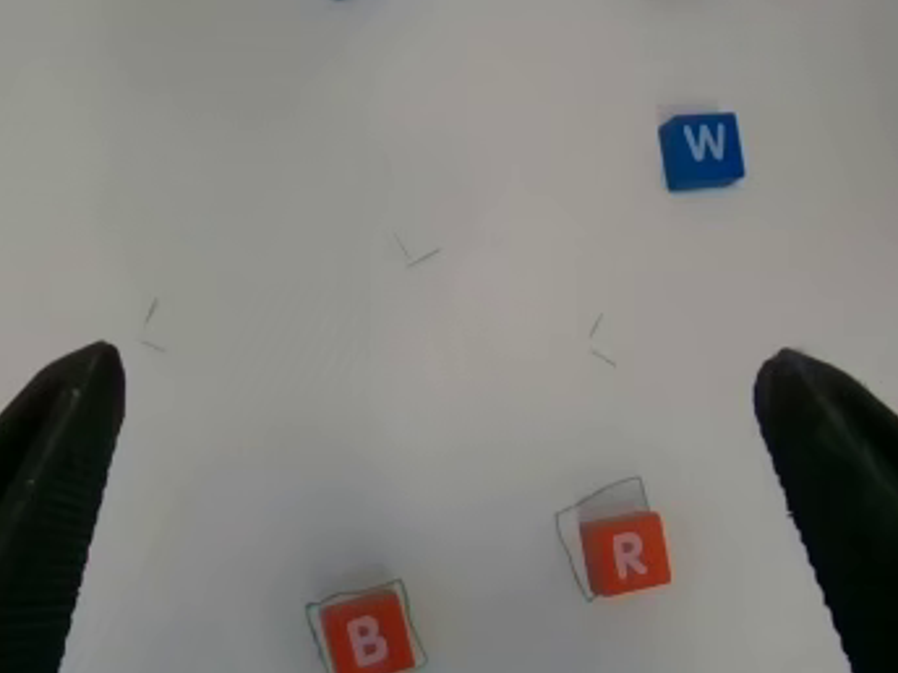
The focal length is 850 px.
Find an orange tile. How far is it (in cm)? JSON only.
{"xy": [625, 546], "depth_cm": 34.0}
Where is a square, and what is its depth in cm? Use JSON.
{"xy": [700, 136], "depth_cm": 36.0}
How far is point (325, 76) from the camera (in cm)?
34.7
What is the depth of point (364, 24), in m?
0.35
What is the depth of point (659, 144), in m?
0.37
